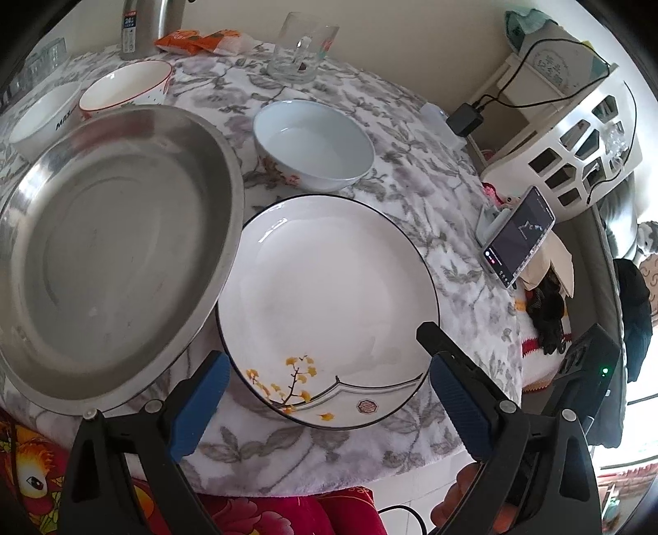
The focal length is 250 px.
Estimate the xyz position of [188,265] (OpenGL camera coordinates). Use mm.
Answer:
(-89, 11, -144)

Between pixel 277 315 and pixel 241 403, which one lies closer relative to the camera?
pixel 241 403

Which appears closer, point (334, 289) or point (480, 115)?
point (334, 289)

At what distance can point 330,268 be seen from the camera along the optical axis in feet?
0.708

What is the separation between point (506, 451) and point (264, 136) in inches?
10.13

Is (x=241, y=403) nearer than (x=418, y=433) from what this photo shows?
Yes

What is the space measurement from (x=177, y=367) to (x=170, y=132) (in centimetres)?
18.1

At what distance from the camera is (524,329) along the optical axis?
12.75 inches

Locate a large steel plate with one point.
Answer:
(110, 255)

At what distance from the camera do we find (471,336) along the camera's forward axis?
0.258m

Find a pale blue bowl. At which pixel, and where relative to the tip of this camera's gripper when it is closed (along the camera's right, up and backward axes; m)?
(314, 144), offset (-0.014, 0.175, -0.098)

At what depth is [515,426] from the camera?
0.052 metres

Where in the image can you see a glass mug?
[302, 49]

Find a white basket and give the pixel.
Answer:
(576, 156)

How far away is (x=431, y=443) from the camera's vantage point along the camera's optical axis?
0.198m

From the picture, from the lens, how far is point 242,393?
159mm

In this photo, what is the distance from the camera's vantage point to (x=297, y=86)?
0.969 ft

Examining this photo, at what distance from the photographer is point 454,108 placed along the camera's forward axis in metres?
0.504

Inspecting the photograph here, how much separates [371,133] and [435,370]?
32.7cm

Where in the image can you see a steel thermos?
(142, 24)

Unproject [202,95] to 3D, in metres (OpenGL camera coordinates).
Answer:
(-0.163, 0.244, -0.229)

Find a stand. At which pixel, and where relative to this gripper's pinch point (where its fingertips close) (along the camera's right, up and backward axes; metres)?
(493, 222), offset (0.234, 0.121, -0.163)

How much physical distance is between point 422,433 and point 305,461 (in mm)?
115
